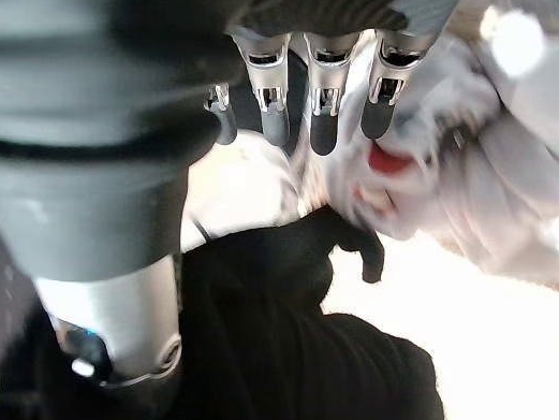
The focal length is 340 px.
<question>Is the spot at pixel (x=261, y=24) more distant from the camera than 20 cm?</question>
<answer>no</answer>
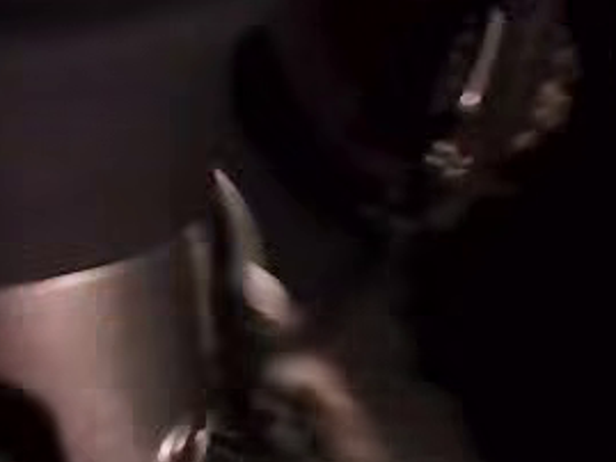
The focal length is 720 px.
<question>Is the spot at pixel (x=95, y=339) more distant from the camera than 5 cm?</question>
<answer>yes</answer>
